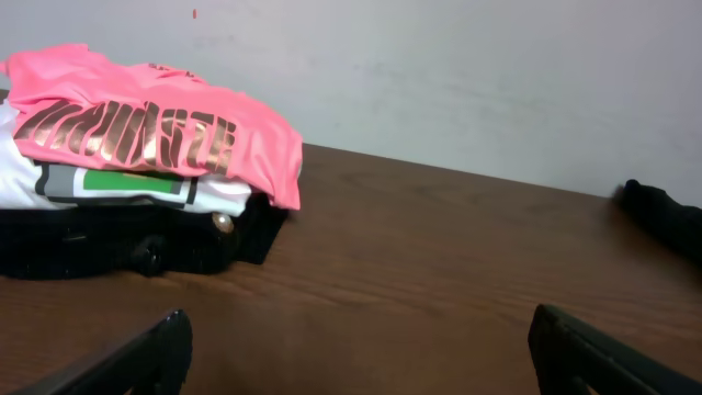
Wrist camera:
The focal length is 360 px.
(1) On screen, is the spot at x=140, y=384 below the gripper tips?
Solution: yes
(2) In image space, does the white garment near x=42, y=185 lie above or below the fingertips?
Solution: above
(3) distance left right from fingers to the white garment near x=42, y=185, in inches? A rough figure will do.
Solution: left 9 in
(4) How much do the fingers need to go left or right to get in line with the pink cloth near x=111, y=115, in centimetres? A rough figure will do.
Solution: left 20 cm
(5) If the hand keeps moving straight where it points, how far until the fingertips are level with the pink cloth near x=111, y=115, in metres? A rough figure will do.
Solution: 0.22 m
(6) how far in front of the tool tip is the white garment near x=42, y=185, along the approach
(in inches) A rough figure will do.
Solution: 7 in
